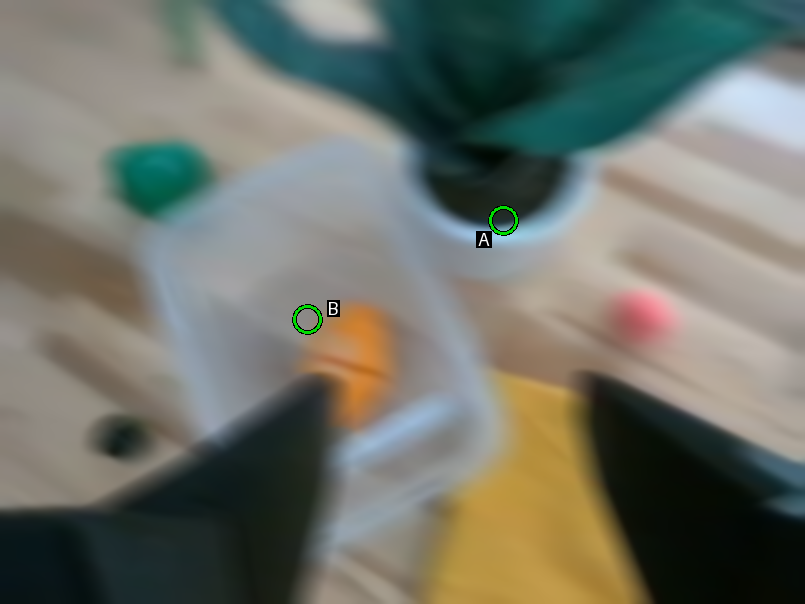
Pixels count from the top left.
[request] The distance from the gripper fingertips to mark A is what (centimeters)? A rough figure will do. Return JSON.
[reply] {"value_cm": 17}
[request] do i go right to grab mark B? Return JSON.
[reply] {"value": false}
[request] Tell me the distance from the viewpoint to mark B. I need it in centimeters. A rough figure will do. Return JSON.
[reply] {"value_cm": 33}
